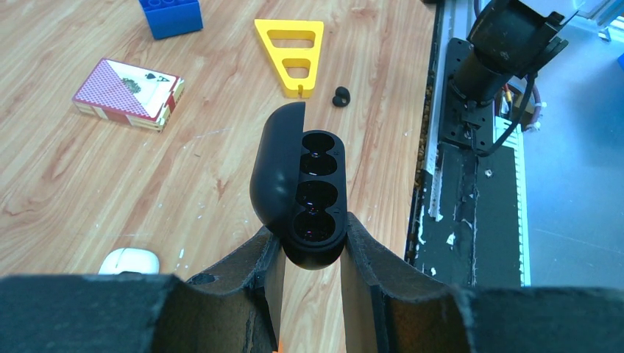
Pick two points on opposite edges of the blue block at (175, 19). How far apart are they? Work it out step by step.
True span ≈ 6.4 cm
Endpoints: (146, 19), (201, 19)
Apparent span = 201 - 146 = 55 px
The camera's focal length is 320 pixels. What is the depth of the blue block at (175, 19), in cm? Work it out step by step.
Distance from the camera = focal length · true span / apparent span = 320 · 6.4 / 55 = 37.2 cm
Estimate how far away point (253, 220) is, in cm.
32.1
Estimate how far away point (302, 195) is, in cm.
13.0
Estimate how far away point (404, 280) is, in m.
0.07
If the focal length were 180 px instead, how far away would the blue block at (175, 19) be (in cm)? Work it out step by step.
Distance from the camera = focal length · true span / apparent span = 180 · 6.4 / 55 = 20.9 cm
